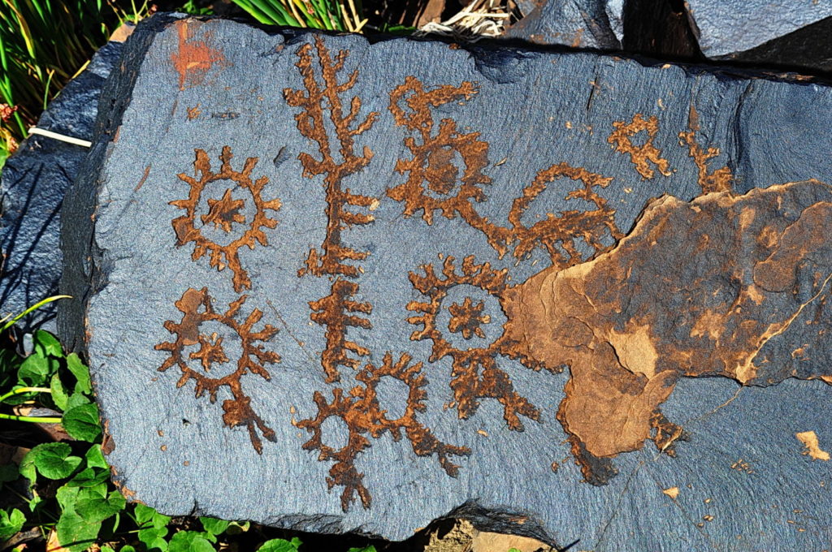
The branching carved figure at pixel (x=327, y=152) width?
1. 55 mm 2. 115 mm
1
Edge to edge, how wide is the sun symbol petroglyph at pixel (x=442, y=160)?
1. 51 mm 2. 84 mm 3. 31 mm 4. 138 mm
2
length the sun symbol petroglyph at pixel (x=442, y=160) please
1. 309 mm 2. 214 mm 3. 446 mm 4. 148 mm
4
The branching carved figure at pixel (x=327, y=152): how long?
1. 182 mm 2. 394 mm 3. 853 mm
1
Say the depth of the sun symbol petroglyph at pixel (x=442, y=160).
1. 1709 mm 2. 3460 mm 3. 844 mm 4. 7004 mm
3
